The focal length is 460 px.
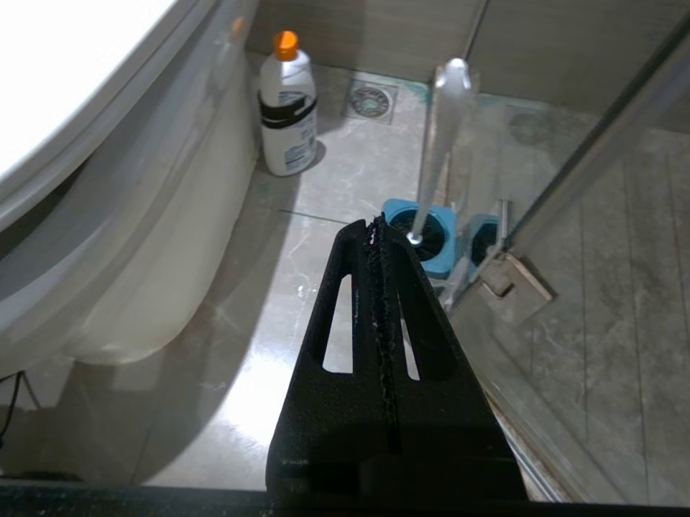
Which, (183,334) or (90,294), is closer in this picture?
(90,294)

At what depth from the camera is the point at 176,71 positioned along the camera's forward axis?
1.217 ft

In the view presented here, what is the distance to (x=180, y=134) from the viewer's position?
403mm

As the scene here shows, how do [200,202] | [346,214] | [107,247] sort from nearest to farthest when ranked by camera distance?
[107,247] < [200,202] < [346,214]

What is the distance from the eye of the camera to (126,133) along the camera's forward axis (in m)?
0.32

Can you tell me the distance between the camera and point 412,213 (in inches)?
24.06

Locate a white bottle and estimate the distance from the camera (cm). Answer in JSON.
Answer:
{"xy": [289, 108], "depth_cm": 65.7}

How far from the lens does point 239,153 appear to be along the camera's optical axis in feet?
2.31

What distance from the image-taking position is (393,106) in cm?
89.2

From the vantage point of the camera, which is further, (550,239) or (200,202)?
(200,202)

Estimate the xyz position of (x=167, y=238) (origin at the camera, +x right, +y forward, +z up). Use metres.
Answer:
(-0.208, 0.531, 0.024)

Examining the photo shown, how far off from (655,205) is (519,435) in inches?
16.72

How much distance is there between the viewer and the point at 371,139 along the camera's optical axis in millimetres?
855

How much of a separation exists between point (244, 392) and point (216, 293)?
0.506ft

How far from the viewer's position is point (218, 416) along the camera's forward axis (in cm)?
63.7

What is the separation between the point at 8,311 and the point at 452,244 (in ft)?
1.50

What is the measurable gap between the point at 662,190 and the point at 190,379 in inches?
23.27

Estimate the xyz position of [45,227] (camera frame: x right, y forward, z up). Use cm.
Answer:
(-20.2, 30.3, 2.1)
